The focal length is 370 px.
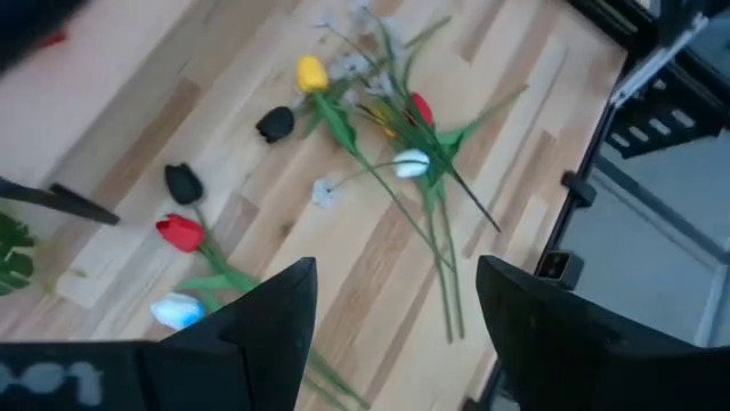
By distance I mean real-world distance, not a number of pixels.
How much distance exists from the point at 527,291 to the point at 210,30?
50.0cm

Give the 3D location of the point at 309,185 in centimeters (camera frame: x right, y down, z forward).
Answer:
(-7.2, -2.9, 46.1)

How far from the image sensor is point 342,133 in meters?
0.454

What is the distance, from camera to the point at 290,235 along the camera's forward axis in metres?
0.447

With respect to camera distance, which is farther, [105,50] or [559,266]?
[559,266]

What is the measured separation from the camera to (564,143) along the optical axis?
569mm

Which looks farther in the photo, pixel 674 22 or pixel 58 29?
pixel 674 22

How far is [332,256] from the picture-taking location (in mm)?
457

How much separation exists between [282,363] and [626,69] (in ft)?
2.500

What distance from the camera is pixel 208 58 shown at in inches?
17.70

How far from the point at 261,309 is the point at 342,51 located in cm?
48.3

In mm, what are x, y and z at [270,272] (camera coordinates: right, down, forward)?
(-114, 75, 436)

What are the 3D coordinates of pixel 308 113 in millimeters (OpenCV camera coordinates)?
(-75, -122, 472)

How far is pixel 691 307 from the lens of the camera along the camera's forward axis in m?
1.652

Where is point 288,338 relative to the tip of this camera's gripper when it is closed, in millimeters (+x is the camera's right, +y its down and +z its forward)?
(-27, 8, -32)

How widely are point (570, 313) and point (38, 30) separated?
0.374 meters

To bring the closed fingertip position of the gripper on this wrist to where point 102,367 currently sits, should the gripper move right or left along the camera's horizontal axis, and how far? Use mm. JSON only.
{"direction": "left", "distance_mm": 35}

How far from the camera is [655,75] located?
64.2 centimetres

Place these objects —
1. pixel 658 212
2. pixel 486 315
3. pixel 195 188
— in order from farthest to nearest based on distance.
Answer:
pixel 658 212, pixel 195 188, pixel 486 315

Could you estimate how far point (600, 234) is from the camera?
1586 mm

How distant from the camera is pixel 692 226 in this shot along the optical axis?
1725 millimetres

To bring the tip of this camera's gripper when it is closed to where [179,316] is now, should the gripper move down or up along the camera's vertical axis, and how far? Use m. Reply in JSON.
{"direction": "down", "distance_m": 0.092}

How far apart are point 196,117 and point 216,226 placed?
133 mm

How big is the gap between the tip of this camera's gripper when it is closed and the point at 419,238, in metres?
0.384

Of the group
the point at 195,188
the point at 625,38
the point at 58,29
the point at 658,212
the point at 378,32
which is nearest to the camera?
the point at 58,29

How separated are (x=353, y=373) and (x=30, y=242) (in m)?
0.367

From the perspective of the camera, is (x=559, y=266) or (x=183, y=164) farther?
(x=559, y=266)
